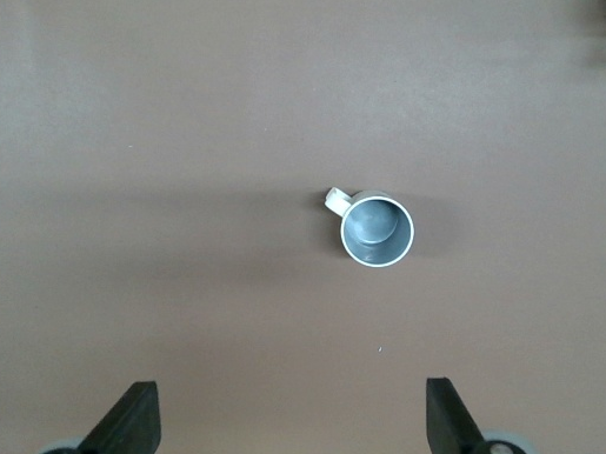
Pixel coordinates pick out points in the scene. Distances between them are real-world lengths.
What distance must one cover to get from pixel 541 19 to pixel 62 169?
64.6 cm

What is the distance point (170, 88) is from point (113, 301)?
1.006 ft

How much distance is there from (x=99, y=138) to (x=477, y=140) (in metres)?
0.49

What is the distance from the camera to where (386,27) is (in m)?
0.56

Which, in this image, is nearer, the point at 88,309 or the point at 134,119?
the point at 134,119

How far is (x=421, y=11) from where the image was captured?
54.8cm

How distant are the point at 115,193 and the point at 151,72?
0.550 feet

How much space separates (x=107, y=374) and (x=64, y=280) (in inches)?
5.97

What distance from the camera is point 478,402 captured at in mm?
645

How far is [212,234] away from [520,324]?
1.450 feet

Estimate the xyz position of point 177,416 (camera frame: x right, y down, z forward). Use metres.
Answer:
(-0.186, 0.282, 0.685)

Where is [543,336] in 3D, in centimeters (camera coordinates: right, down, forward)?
(33.4, 15.4, 61.8)

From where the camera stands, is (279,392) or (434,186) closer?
(434,186)

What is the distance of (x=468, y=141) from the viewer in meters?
0.57

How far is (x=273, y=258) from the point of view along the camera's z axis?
2.051ft

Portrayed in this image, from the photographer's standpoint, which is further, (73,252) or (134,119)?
(73,252)

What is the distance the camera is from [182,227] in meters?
0.63

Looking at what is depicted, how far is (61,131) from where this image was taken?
612 mm

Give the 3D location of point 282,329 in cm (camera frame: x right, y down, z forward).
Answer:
(-2.8, 14.5, 64.5)

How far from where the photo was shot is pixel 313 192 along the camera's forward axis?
60.3 cm

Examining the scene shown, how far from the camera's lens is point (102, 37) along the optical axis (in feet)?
1.92
